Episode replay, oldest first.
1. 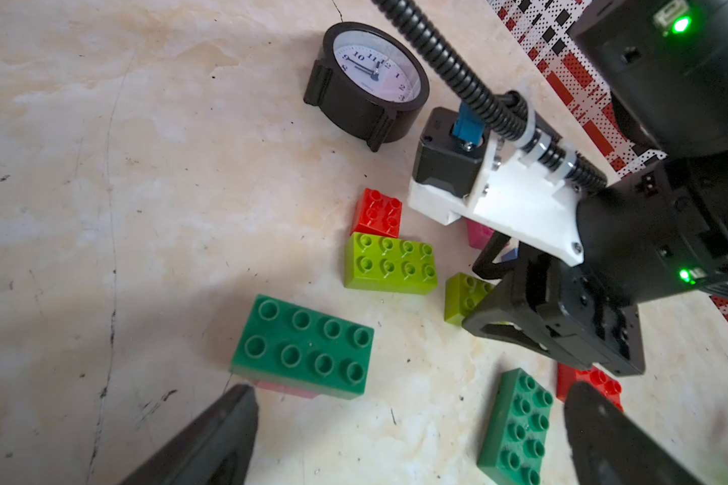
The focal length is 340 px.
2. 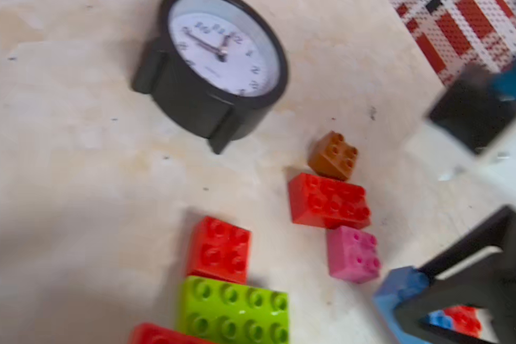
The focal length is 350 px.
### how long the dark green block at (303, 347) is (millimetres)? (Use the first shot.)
62

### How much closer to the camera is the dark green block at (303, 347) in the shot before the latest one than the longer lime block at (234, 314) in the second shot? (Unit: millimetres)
26

